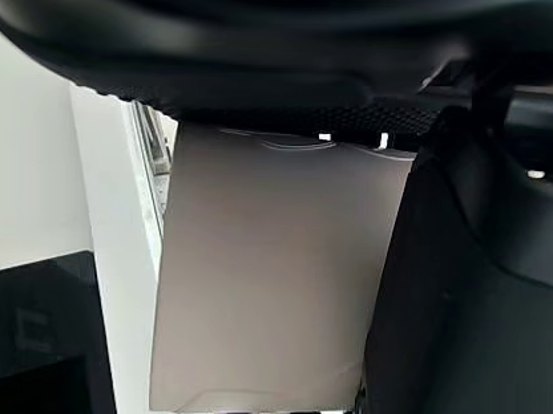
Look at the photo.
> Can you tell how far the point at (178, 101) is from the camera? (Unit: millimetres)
72
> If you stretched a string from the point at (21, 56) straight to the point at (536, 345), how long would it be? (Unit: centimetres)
49.1
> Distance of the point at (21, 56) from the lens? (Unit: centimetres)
42.4
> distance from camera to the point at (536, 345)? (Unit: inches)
2.2
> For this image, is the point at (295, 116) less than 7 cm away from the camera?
no
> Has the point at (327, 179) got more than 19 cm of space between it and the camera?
no
